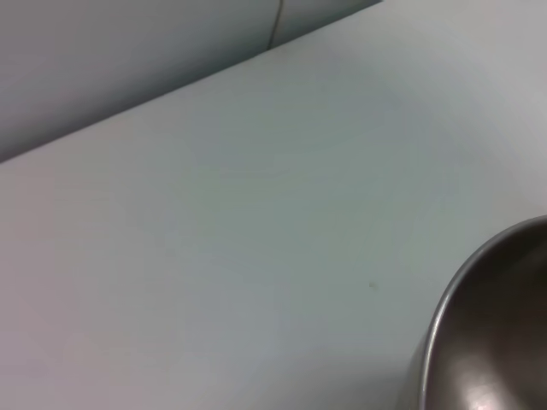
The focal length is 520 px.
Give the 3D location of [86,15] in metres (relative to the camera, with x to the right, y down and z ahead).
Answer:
(-0.101, -0.107, 0.292)

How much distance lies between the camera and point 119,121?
33.3 cm

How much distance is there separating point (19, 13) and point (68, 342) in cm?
16.4

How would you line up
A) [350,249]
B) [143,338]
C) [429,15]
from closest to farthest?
[143,338]
[350,249]
[429,15]

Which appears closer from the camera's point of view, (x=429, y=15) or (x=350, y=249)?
(x=350, y=249)

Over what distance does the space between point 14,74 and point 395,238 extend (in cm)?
24.0

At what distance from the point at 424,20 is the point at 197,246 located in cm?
33.6

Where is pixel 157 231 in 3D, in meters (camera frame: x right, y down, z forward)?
(-0.062, 0.013, 0.295)

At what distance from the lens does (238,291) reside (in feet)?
0.93

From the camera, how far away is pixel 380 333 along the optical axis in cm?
28.6

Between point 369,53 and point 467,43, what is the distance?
0.11 m

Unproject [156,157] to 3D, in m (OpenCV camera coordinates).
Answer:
(-0.069, -0.031, 0.324)

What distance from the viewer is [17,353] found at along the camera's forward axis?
24.3 centimetres

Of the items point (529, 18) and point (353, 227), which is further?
point (529, 18)

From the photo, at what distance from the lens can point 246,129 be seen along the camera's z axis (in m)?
0.36

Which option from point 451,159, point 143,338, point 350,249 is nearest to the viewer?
point 143,338

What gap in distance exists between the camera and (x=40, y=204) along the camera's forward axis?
0.952 ft

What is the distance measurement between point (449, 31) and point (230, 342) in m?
0.38

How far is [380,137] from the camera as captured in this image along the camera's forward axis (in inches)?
14.96

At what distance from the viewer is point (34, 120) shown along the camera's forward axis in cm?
31.9

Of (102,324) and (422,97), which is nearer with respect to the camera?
(102,324)

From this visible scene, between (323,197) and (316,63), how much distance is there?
13.4 centimetres

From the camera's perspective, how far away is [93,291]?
0.878ft
